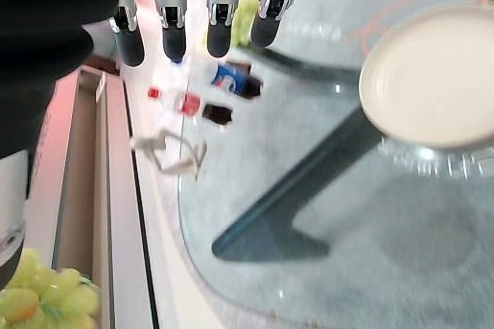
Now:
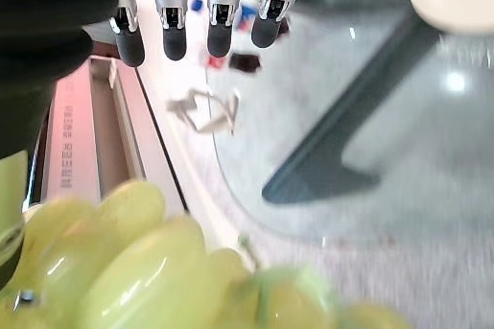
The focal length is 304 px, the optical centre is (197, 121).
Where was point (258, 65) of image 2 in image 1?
[229, 119]
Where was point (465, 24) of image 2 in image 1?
[399, 130]
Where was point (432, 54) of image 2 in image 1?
[372, 147]
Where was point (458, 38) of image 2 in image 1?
[394, 140]
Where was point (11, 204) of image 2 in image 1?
on the gripper
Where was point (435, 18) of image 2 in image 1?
[375, 119]
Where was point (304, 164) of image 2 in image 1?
[254, 225]
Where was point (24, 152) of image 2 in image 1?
on the gripper
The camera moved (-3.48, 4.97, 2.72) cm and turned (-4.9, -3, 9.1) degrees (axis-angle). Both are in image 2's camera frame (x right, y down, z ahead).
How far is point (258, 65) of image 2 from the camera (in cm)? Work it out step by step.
Match in image 1: (229, 119)
Lens distortion: small
With the camera's turn undone = (229, 119) rotated by (4.9, 3, -9.1) degrees = (243, 87)
Disparity in y = 87 - 65 = 22 px
Pixels from centre = 87 - 121 = -34 px
Depth = (focal length * move down - pixels from centre * move ahead) / disparity = (304 * 4.97 - (-34) * 2.72) / 22 = (1510.88 - (-92.48)) / 22 = 1603.36 / 22 = 72.9 cm
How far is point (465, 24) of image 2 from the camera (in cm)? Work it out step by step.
Match in image 1: (399, 130)
Lens distortion: small
With the camera's turn undone = (399, 130) rotated by (4.9, 3, -9.1) degrees = (421, 69)
Disparity in y = 69 - 24 = 45 px
Pixels from centre = 69 - 121 = -52 px
Depth = (focal length * move down - pixels from centre * move ahead) / disparity = (304 * 4.97 - (-52) * 2.72) / 45 = (1510.88 - (-141.44)) / 45 = 1652.32 / 45 = 36.7 cm
